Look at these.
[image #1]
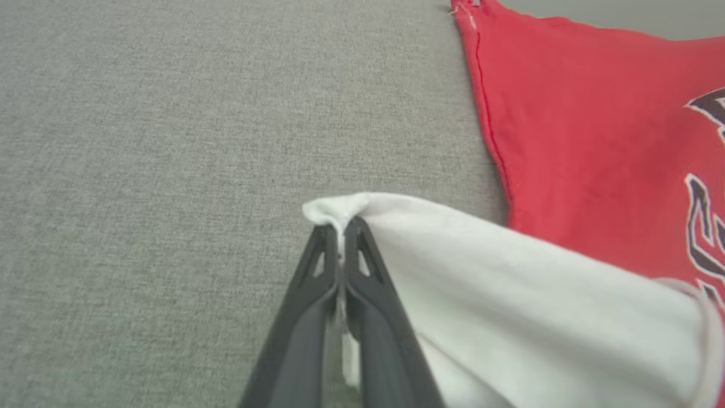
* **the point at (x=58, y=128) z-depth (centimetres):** 15.7
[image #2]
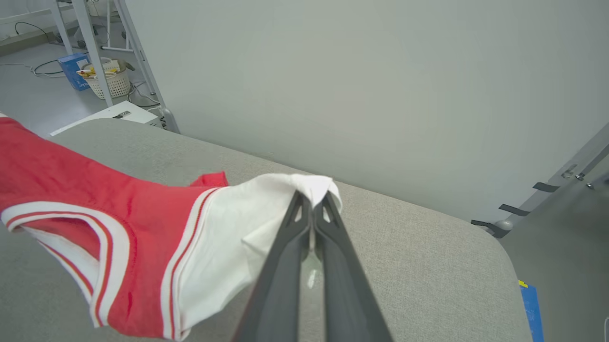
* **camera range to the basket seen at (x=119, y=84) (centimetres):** 135.5
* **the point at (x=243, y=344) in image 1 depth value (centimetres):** 11.8
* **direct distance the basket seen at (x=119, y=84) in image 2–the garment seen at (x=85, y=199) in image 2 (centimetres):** 156.6
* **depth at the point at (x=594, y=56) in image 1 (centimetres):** 27.2
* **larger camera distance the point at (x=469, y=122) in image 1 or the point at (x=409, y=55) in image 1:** point at (x=409, y=55) in image 1
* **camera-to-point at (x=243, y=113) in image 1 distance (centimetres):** 18.0
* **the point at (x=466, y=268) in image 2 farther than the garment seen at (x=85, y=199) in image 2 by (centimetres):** 18.4
